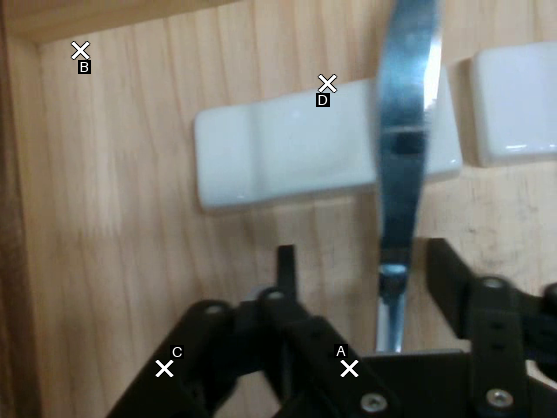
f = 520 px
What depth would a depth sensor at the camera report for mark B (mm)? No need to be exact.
Roughly 251 mm from the viewpoint.
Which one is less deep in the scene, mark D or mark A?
Should be mark A.
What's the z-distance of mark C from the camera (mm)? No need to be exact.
Close to 115 mm.
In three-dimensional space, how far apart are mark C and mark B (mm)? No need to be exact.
Around 187 mm, point to point.
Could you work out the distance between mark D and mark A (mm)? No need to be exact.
Somewhere around 152 mm.
